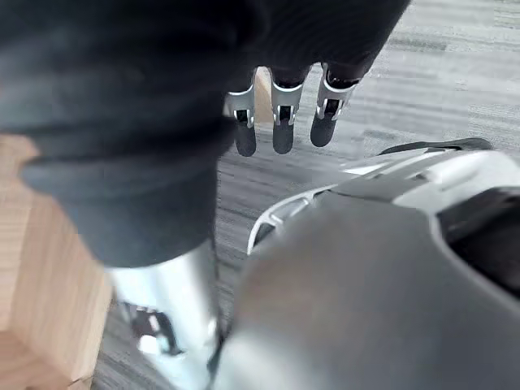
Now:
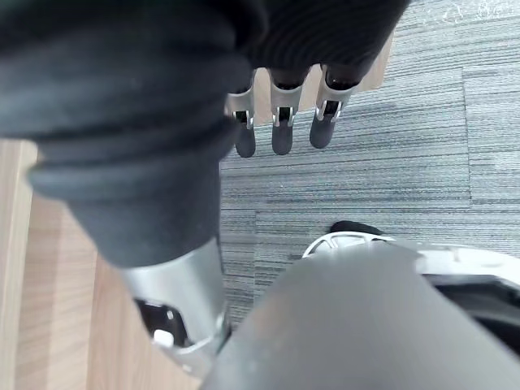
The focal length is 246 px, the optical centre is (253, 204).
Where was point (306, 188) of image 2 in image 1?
hidden
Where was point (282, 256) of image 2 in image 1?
hidden
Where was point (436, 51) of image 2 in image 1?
hidden
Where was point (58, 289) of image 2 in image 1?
out of view
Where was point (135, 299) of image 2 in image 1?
on the gripper
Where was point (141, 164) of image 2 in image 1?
on the gripper
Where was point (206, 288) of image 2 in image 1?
on the gripper
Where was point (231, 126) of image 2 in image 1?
on the gripper
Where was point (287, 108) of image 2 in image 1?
on the gripper
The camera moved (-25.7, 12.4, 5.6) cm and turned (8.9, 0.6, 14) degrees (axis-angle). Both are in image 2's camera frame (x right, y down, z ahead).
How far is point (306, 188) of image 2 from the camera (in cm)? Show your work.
Match in image 1: hidden, so can't triangulate
Depth ≈ 62.1 cm
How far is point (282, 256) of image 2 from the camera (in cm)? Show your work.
Match in image 1: hidden, so can't triangulate
Depth ≈ 62.6 cm
